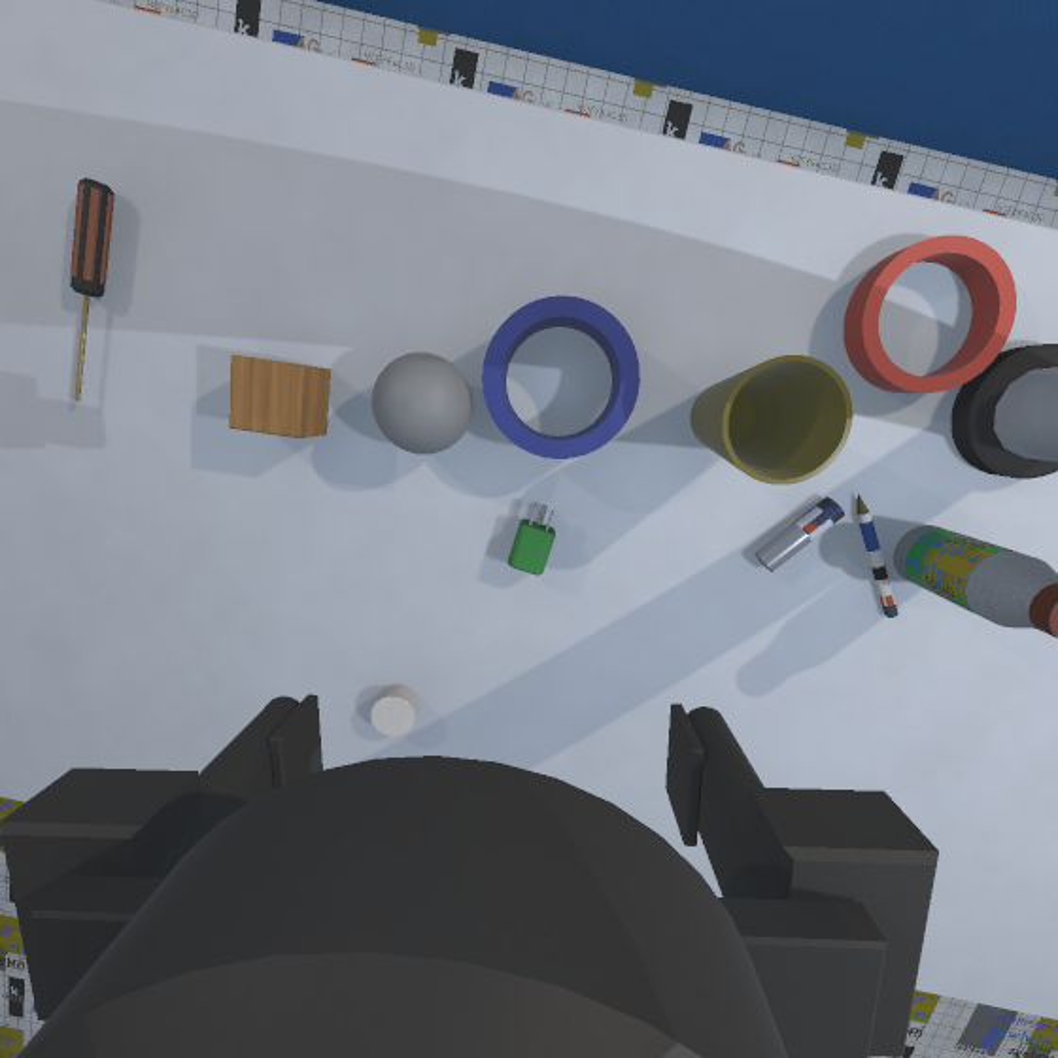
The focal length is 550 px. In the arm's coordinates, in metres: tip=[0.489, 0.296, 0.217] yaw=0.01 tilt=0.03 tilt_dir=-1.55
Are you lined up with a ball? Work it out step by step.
Ball: at (422, 403)
Going straight down, the gripper lands at: (532, 495)
Gap right in the image ≈ -0.066 m
Gap up in the image ≈ 0.068 m
Image right, in the arm's axes = (cos(yaw), sin(yaw)) = (cos(0.01), sin(0.01)) = (1.000, 0.010)
Image up, in the arm's axes = (-sin(yaw), cos(yaw)) = (-0.010, 1.000)
Move = gap right × image right + gap up × image up = -0.066 × (1.000, 0.010) + 0.068 × (-0.010, 1.000) = (-0.067, 0.067) m
New position = tip + move = (0.489, 0.296) + (-0.067, 0.067) = (0.422, 0.363) m
Length of the move = √((-0.067)² + 0.067²) = 0.095 m
Lined up (within 0.02 m)? 0.095 ≥ 0.02, so no
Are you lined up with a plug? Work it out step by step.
Plug: at (531, 543)
Going straight down, the gripper lands at: (532, 495)
Gap right in the image ≈ 0.001 m
Gap up in the image ≈ -0.030 m
Image right, in the arm's axes = (cos(yaw), sin(yaw)) = (cos(0.01), sin(0.01)) = (1.000, 0.010)
Image up, in the arm's axes = (-sin(yaw), cos(yaw)) = (-0.010, 1.000)
Move = gap right × image right + gap up × image up = 0.001 × (1.000, 0.010) + (-0.030) × (-0.010, 1.000) = (0.001, -0.030) m
New position = tip + move = (0.489, 0.296) + (0.001, -0.030) = (0.490, 0.266) m
Length of the move = √(0.001² + (-0.030)²) = 0.030 m
Lined up (within 0.02 m)? 0.030 ≥ 0.02, so no
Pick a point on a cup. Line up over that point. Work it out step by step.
Cup: at (777, 418)
Going straight down, the gripper lands at: (532, 495)
Gap right in the image ≈ 0.162 m
Gap up in the image ≈ 0.059 m
Image right, in the arm's axes = (cos(yaw), sin(yaw)) = (cos(0.01), sin(0.01)) = (1.000, 0.010)
Image up, in the arm's axes = (-sin(yaw), cos(yaw)) = (-0.010, 1.000)
Move = gap right × image right + gap up × image up = 0.162 × (1.000, 0.010) + 0.059 × (-0.010, 1.000) = (0.161, 0.061) m
New position = tip + move = (0.489, 0.296) + (0.161, 0.061) = (0.650, 0.357) m
Length of the move = √(0.161² + 0.061²) = 0.172 m
Lined up to begin with (within 0.02 m)? 0.172 ≥ 0.02, so no
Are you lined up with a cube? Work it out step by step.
Cube: at (278, 397)
Going straight down, the gripper lands at: (532, 495)
Gap right in the image ≈ -0.164 m
Gap up in the image ≈ 0.071 m
Image right, in the arm's axes = (cos(yaw), sin(yaw)) = (cos(0.01), sin(0.01)) = (1.000, 0.010)
Image up, in the arm's axes = (-sin(yaw), cos(yaw)) = (-0.010, 1.000)
Move = gap right × image right + gap up × image up = -0.164 × (1.000, 0.010) + 0.071 × (-0.010, 1.000) = (-0.165, 0.069) m
New position = tip + move = (0.489, 0.296) + (-0.165, 0.069) = (0.324, 0.365) m
Length of the move = √((-0.165)² + 0.069²) = 0.179 m
Lined up (within 0.02 m)? 0.179 ≥ 0.02, so no
